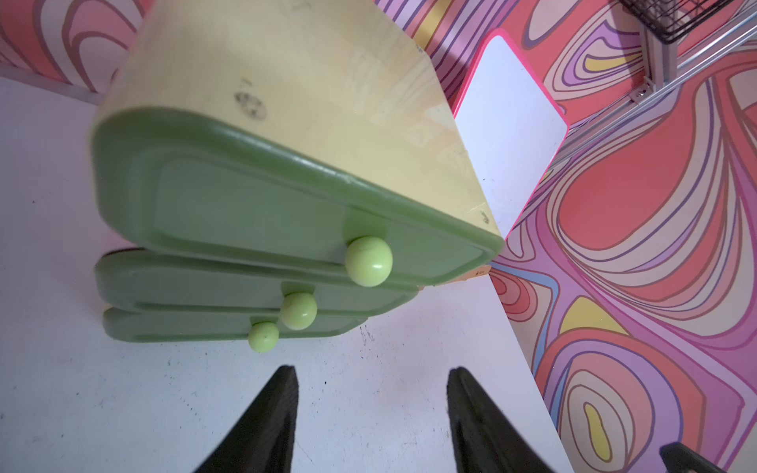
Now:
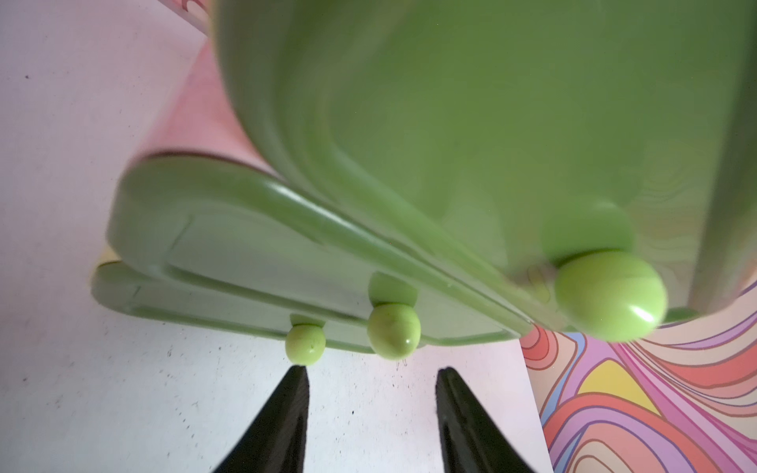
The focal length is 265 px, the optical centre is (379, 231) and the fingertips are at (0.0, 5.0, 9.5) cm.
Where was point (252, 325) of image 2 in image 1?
[225, 332]
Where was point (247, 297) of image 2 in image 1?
[210, 311]
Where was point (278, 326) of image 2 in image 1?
[245, 329]
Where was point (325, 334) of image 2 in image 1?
[278, 326]
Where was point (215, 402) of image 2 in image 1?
[209, 390]
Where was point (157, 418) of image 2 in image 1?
[168, 406]
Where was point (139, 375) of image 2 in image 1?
[150, 380]
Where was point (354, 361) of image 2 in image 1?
[322, 344]
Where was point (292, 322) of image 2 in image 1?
[251, 322]
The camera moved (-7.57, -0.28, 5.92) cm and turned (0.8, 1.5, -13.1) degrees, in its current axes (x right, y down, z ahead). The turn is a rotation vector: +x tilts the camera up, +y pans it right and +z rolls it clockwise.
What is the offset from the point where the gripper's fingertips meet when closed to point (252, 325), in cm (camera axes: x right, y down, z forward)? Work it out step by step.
Match in image 1: (225, 332)
Lens distortion: small
With the camera's turn undone = (225, 332) rotated by (-0.8, -1.5, 13.1) degrees = (195, 299)
Disparity in x = 195 - 252 = -57 px
Pixels from centre = 195 - 379 = -184 px
Depth = (focal length * move right - pixels from centre * move ahead) / disparity = (265 * (-7.57) - (-184) * 5.92) / (-57) = (-2006.05 - (-1089.28)) / (-57) = -916.77 / (-57) = 16.1 cm
Right of the camera ~ -7.7 cm
Down from the camera ~ 5.4 cm
From the fingertips = (right, down, depth) - fingertips = (-7.7, 5.4, 16.1) - (0.0, 5.0, 9.5) = (-7.7, 0.4, 6.6) cm
If I closed now, would that point be between the fingertips? no
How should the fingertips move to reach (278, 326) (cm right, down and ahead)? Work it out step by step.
Match in image 1: (245, 329)
Lens distortion: small
With the camera's turn undone = (245, 329) rotated by (-0.8, -1.5, 13.1) degrees = (216, 300)
Disparity in x = 216 - 278 = -62 px
Pixels from centre = 216 - 379 = -163 px
Depth = (focal length * move right - pixels from centre * move ahead) / disparity = (265 * (-7.57) - (-163) * 5.92) / (-62) = (-2006.05 - (-964.96)) / (-62) = -1041.09 / (-62) = 16.8 cm
Right of the camera ~ -6.4 cm
Down from the camera ~ 5.7 cm
From the fingertips = (right, down, depth) - fingertips = (-6.4, 5.7, 16.8) - (0.0, 5.0, 9.5) = (-6.4, 0.7, 7.3) cm
If I closed now, would that point be between the fingertips? no
